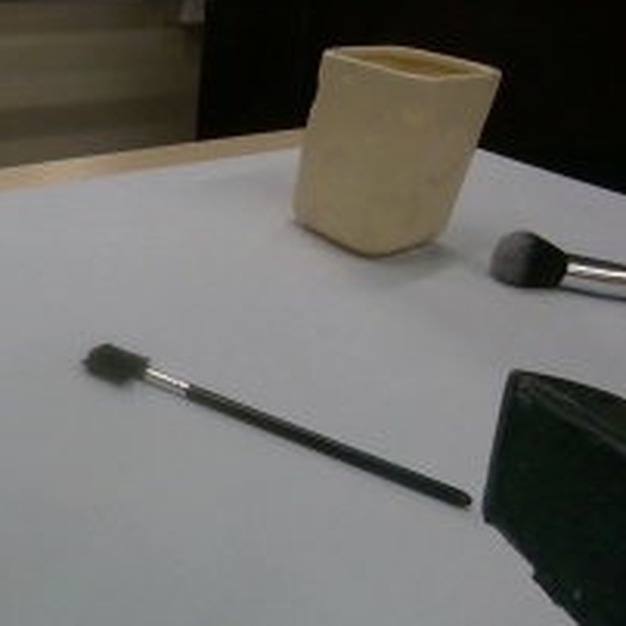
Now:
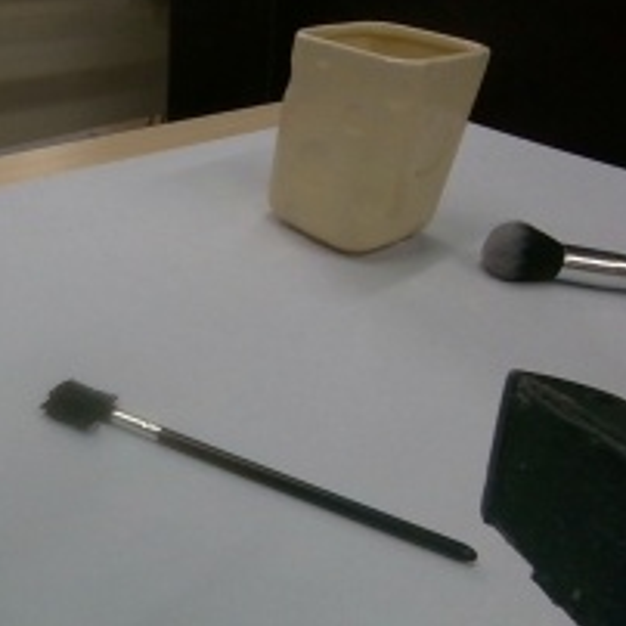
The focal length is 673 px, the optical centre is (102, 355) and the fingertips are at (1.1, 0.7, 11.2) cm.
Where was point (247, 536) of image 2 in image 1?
[266, 476]
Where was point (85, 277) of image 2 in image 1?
[120, 262]
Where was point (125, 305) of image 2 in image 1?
[157, 286]
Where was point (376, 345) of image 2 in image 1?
[389, 333]
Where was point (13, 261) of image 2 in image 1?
[53, 247]
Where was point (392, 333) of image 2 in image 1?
[404, 324]
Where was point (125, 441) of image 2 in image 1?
[157, 395]
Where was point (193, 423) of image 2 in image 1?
[219, 381]
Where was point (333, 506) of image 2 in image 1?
[344, 456]
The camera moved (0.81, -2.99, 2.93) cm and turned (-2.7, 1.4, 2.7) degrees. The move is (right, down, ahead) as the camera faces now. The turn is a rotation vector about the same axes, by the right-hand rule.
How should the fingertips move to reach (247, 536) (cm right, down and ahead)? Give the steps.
Same point in image 1: (266, 476)
Lens distortion: small
Corrected for the turn = (266, 476) rotated by (2.7, -1.4, -2.7) degrees = (252, 436)
Shift in y = 436 - 536 = -100 px
Pixels from centre = 436 - 355 = 81 px
Depth = (focal length * move down - pixels from centre * move ahead) / shift = (673 * (-2.99) - 81 * 2.93) / (-100) = (-2012.27 - 237.33) / (-100) = -2249.6 / (-100) = 22.5 cm
Right of the camera = (x - centre x) * depth / focal length = (247 - 102) * 22.5 / 673 = 4.8 cm
Down from the camera = (y - centre y) * depth / focal length = (536 - 355) * 22.5 / 673 = 6.1 cm
Offset = (right, down, depth) - fingertips = (4.8, 6.1, 22.5) - (1.1, 0.7, 11.2) = (3.7, 5.4, 11.3) cm
Between the fingers? no
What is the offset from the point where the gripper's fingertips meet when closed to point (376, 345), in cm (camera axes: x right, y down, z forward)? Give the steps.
Same point in image 1: (389, 333)
Lens distortion: small
Corrected for the turn = (389, 333) rotated by (2.7, -1.4, -2.7) degrees = (369, 289)
Shift in y = 289 - 345 = -56 px
Pixels from centre = 289 - 355 = -66 px
Depth = (focal length * move down - pixels from centre * move ahead) / shift = (673 * (-2.99) - (-66) * 2.93) / (-56) = (-2012.27 - (-193.38)) / (-56) = -1818.89 / (-56) = 32.5 cm
Right of the camera = (x - centre x) * depth / focal length = (376 - 102) * 32.5 / 673 = 13.2 cm
Down from the camera = (y - centre y) * depth / focal length = (345 - 355) * 32.5 / 673 = -0.5 cm
Offset = (right, down, depth) - fingertips = (13.2, -0.5, 32.5) - (1.1, 0.7, 11.2) = (12.1, -1.2, 21.3) cm
Between the fingers? no
